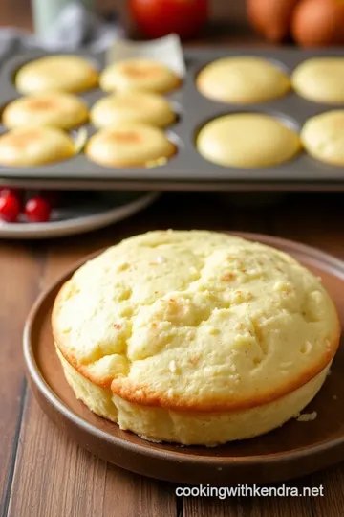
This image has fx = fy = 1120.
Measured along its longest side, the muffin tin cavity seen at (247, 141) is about 6.8 centimeters.
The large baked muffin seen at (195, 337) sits 54.4 centimeters from the camera.
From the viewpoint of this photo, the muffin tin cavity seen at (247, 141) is 72.5 centimeters away.
